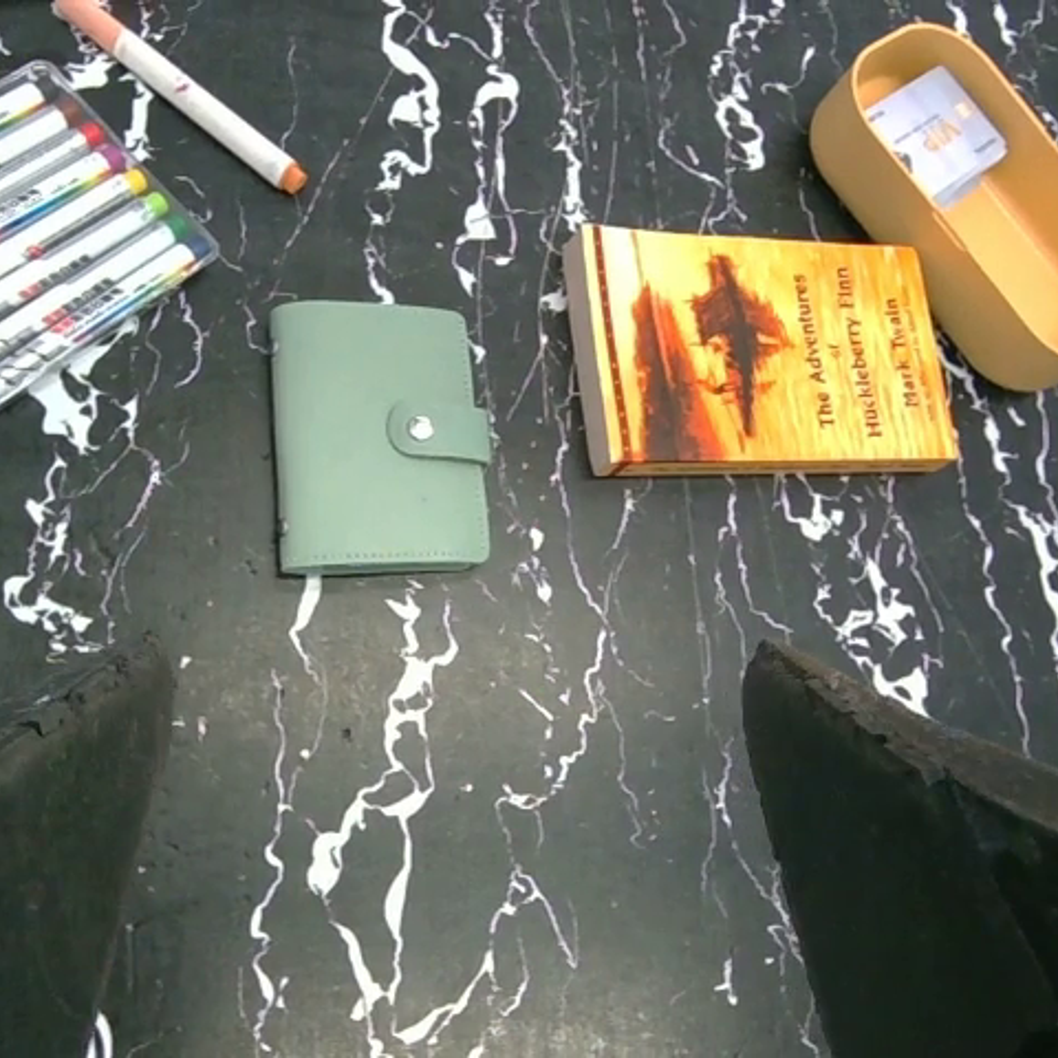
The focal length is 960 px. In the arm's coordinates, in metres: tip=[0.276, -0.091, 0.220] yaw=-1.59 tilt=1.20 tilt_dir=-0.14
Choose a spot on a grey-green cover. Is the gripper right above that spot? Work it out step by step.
Grey-green cover: pixel (380, 424)
Going straight down, the gripper lands at: (291, 753)
Offset right in the picture ≈ 0.024 m
Offset up in the picture ≈ 0.121 m
Picture right, in the arm's axes = (cos(yaw), sin(yaw)) = (cos(-1.59), sin(-1.59)) = (-0.019, -1.000)
Picture up, in the arm's axes = (-sin(yaw), cos(yaw)) = (1.000, -0.019)
Move = offset right × picture right + offset up × picture up = 0.024 × (-0.019, -1.000) + 0.121 × (1.000, -0.019) = (0.121, -0.026) m
Goal = tip + move = (0.276, -0.091) + (0.121, -0.026) = (0.397, -0.117) m
Distance to move = √(0.121² + (-0.026)²) = 0.124 m
Lined up (within 0.02 m)? 0.124 ≥ 0.02, so no
